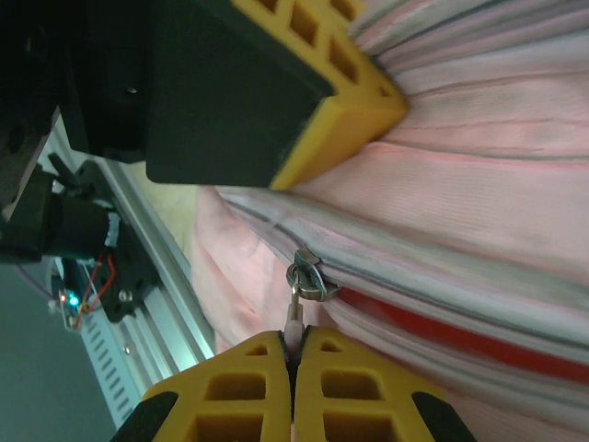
**I'd like the distance from the camera to the spot at [124, 177]. (Unit: mm) Just the number.**
412

**What is the distance between the camera and the spot at [414, 146] (mm)? Just the number.**
89

**Which is nearer to the camera, would you say: the spot at [61, 241] or the spot at [477, 170]?**
spot at [477, 170]

